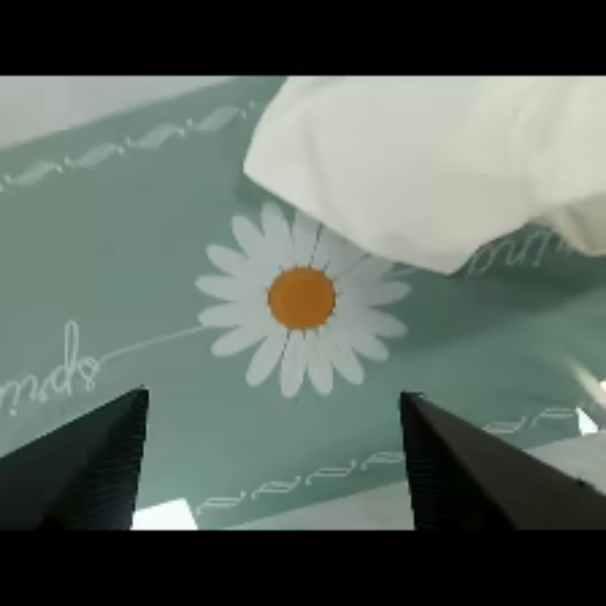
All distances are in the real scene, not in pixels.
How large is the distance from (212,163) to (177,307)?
82 millimetres

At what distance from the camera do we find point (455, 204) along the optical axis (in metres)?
0.360

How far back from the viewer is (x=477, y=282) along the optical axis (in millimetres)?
367

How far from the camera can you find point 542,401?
1.252 feet

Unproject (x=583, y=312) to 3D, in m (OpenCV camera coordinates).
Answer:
(0.173, -0.001, 0.372)

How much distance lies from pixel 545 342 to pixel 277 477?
17.6 cm

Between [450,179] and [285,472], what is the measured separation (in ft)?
0.637

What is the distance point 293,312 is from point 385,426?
88 mm

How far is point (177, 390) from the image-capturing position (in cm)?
37.7

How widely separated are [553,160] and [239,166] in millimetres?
173

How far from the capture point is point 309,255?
36.3 cm

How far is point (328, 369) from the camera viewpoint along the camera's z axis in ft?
1.231

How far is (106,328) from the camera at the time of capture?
1.208ft

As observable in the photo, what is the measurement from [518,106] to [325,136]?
105mm

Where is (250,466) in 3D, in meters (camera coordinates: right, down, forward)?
(-0.019, 0.092, 0.387)

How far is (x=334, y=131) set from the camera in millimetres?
352

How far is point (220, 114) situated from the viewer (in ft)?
1.148

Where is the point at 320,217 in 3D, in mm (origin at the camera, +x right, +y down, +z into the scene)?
(21, -53, 360)
